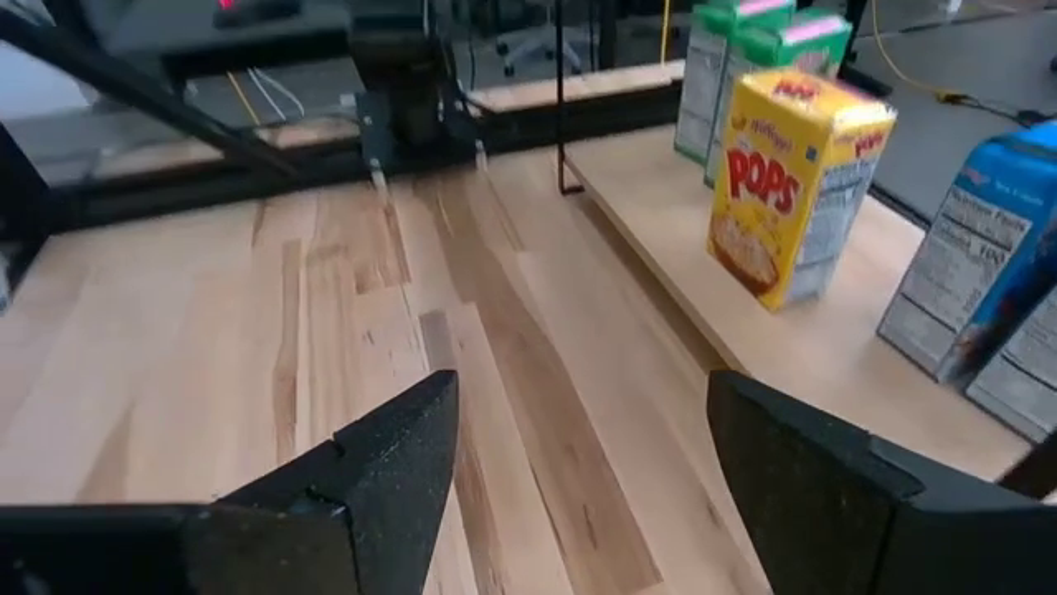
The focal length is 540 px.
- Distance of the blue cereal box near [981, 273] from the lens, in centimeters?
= 24.7
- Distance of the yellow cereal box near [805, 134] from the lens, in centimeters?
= 26.6
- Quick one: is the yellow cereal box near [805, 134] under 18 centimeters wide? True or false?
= true
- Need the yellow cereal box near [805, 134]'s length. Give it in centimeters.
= 12.6
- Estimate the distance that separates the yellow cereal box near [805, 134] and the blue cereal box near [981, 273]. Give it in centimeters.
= 10.3
